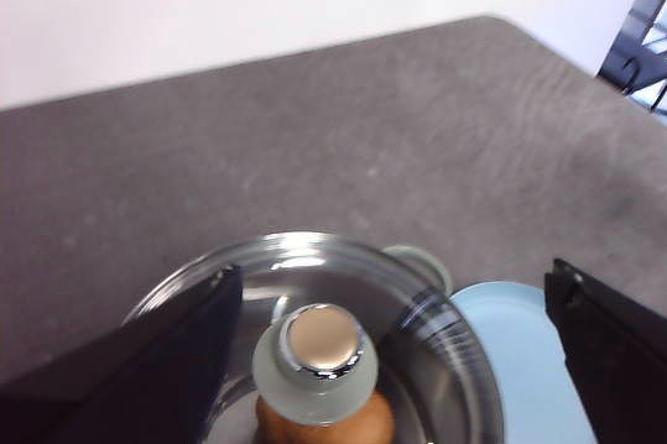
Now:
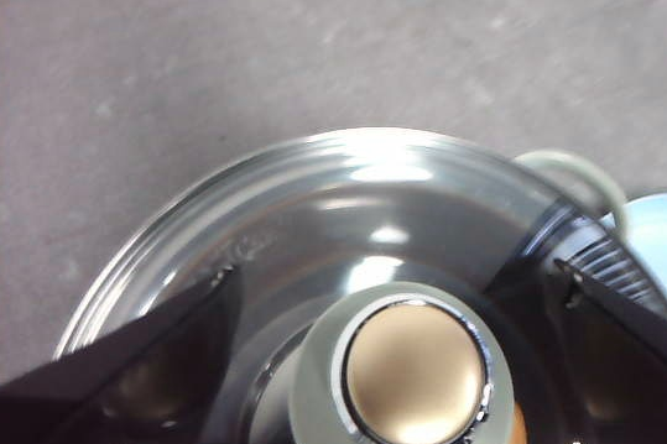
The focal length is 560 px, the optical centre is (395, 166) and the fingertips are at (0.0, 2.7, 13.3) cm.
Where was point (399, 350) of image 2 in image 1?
[315, 328]
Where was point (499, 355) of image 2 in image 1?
[368, 342]
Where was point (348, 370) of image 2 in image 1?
[289, 337]
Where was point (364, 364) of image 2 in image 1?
[297, 334]
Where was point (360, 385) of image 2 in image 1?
[296, 343]
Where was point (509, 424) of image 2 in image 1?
[371, 376]
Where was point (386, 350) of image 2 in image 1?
[308, 328]
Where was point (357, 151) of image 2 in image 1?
[278, 247]
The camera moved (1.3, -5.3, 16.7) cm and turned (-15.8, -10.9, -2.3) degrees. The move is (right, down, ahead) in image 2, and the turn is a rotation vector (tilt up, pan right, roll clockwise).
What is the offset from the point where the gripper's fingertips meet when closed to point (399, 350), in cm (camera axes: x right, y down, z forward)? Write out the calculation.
Match in image 1: (315, 328)
Lens distortion: small
Without the rotation = (315, 328) rotated by (15.8, 10.9, 2.3) degrees = (421, 167)
Disparity in y = 167 - 350 = -183 px
Pixels from centre = 167 - 166 = 1 px
Depth = (focal length · move down - pixels from centre · move ahead) / disparity = (560 · (-5.3) - 1 · 16.7) / (-183) = (-2968 - 16.7) / (-183) = -2984.7 / (-183) = 16.3 cm
Right of the camera = (x - centre x) · depth / focal length = (399 - 395) · 16.3 / 560 = 0.1 cm
Down from the camera = (y - centre y) · depth / focal length = (350 - 166) · 16.3 / 560 = 5.4 cm
Offset = (right, down, depth) - fingertips = (0.1, 5.4, 16.3) - (0.0, 2.7, 13.3) = (0.1, 2.7, 3.0) cm
Between the fingers? no
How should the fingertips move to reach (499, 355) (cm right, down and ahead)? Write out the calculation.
Match in image 1: (368, 342)
Lens distortion: small
Without the rotation = (368, 342) rotated by (15.8, 10.9, 2.3) degrees = (471, 183)
Disparity in y = 183 - 355 = -172 px
Pixels from centre = 183 - 166 = 17 px
Depth = (focal length · move down - pixels from centre · move ahead) / disparity = (560 · (-5.3) - 17 · 16.7) / (-172) = (-2968 - 283.9) / (-172) = -3251.9 / (-172) = 18.9 cm
Right of the camera = (x - centre x) · depth / focal length = (499 - 395) · 18.9 / 560 = 3.5 cm
Down from the camera = (y - centre y) · depth / focal length = (355 - 166) · 18.9 / 560 = 6.4 cm
Offset = (right, down, depth) - fingertips = (3.5, 6.4, 18.9) - (0.0, 2.7, 13.3) = (3.5, 3.7, 5.6) cm
Between the fingers? no
